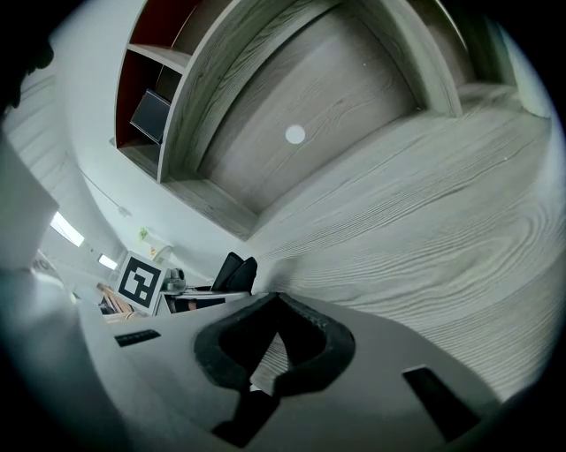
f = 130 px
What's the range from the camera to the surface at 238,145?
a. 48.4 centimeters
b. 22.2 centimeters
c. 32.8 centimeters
c
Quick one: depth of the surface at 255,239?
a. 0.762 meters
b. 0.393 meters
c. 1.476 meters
b
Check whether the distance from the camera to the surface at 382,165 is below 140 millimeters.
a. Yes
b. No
b
